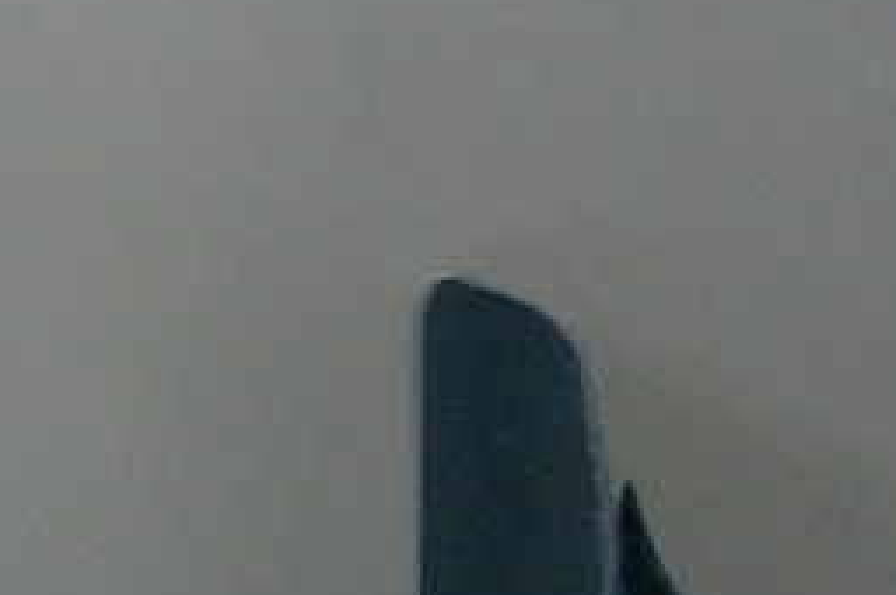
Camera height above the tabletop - 24.9 centimetres
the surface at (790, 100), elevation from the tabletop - 0.0 centimetres
